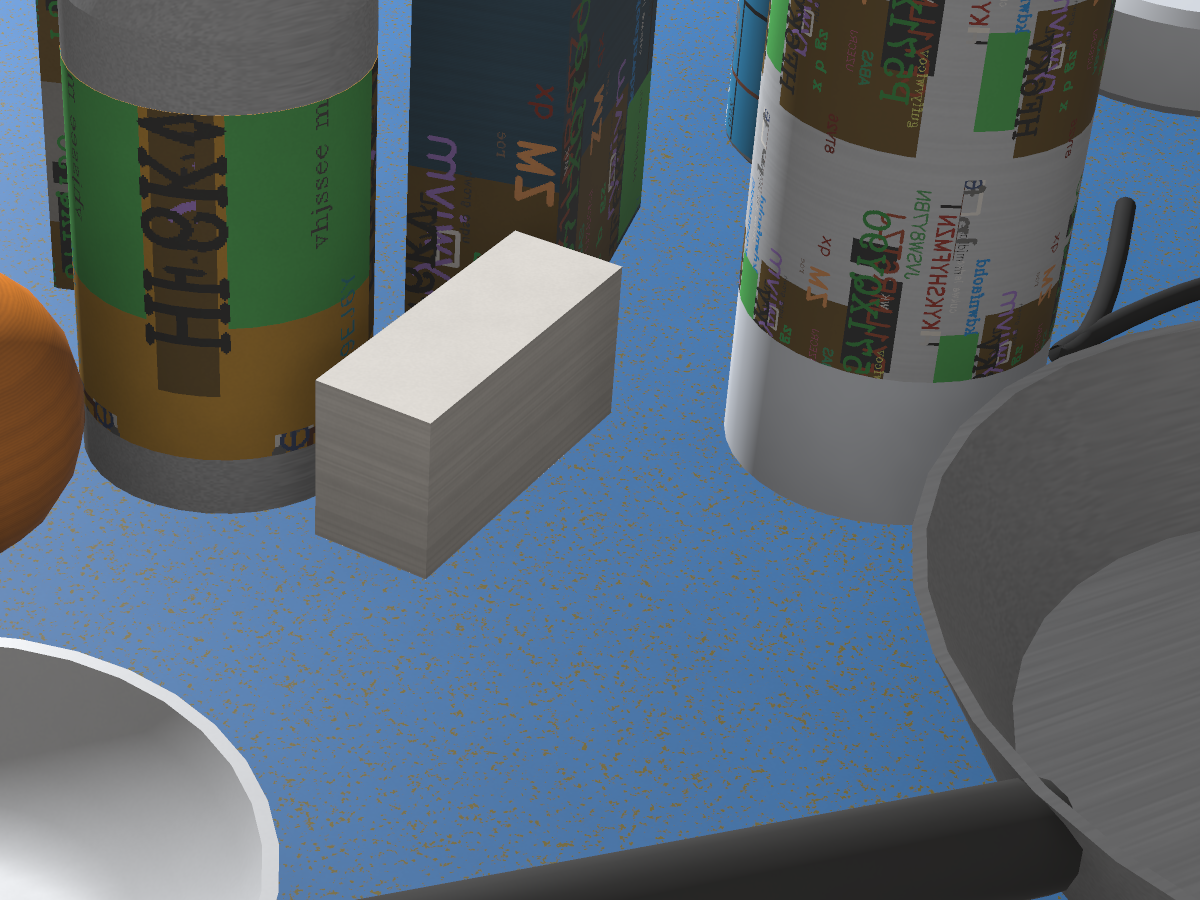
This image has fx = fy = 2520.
Is pixel (x=176, y=810) or is the block at (x=464, y=402) the farther one from the camera?
The farther one is the block at (x=464, y=402).
Pixel (x=1054, y=344): less than 10 inches from camera?
no
How much distance separates the camera from pixel (x=840, y=782)?
Looks like 20.4 inches.
Between pixel (x=176, y=810) and the block at (x=464, y=402), how far is it?
roughly 4.9 inches
how far is it pixel (x=966, y=348) to pixel (x=190, y=362)
Roughly 6.9 inches in a straight line.
